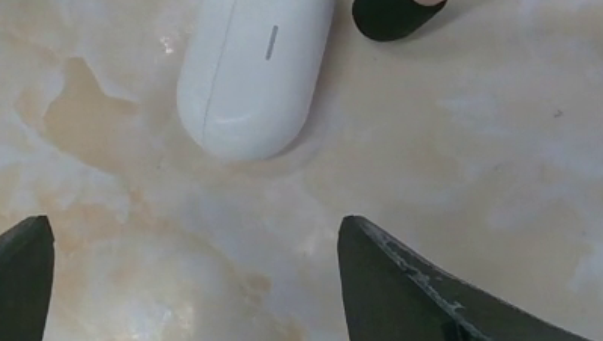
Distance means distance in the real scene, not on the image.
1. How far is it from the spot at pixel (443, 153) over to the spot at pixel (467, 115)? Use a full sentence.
The real-world distance between the spot at pixel (443, 153) and the spot at pixel (467, 115) is approximately 1.3 cm.
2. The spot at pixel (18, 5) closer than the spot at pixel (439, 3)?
No.
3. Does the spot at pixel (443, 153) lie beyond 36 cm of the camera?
No.
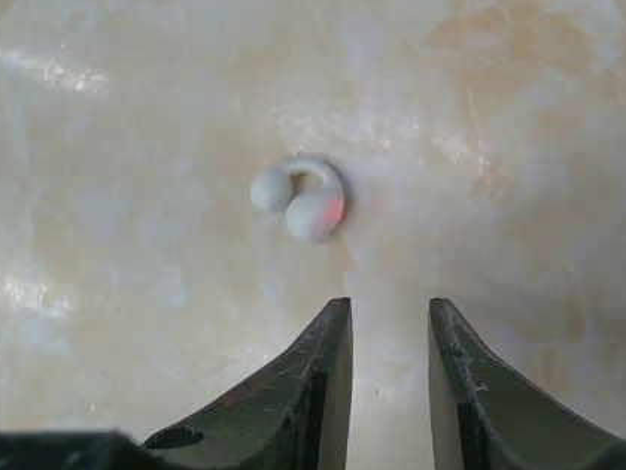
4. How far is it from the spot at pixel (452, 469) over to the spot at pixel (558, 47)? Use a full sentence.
The real-world distance between the spot at pixel (452, 469) and the spot at pixel (558, 47) is approximately 11.9 cm.
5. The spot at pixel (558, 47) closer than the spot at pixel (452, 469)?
No.
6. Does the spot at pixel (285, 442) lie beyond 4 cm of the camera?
Yes.
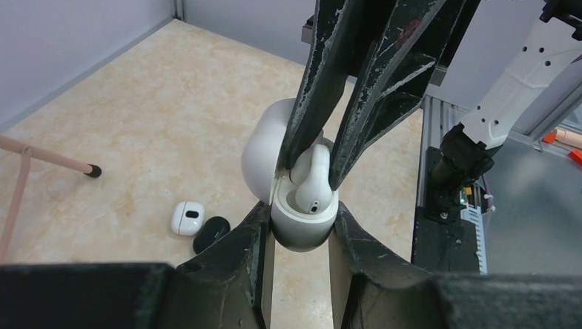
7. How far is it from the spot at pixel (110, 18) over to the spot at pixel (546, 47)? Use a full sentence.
The real-world distance between the spot at pixel (110, 18) and the spot at pixel (546, 47) is approximately 80.4 cm.
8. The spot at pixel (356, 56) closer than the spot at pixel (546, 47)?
Yes.
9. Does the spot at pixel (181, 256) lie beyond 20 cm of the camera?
Yes.
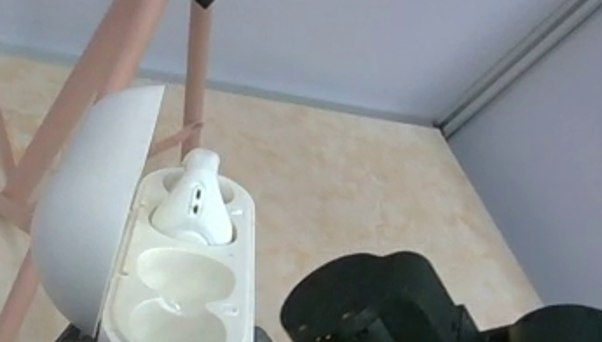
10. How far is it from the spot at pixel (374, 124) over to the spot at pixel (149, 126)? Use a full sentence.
The real-world distance between the spot at pixel (374, 124) and the spot at pixel (149, 126) is approximately 88.1 cm.
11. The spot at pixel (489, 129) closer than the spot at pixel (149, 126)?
No.
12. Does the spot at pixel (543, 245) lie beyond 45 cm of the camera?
Yes.
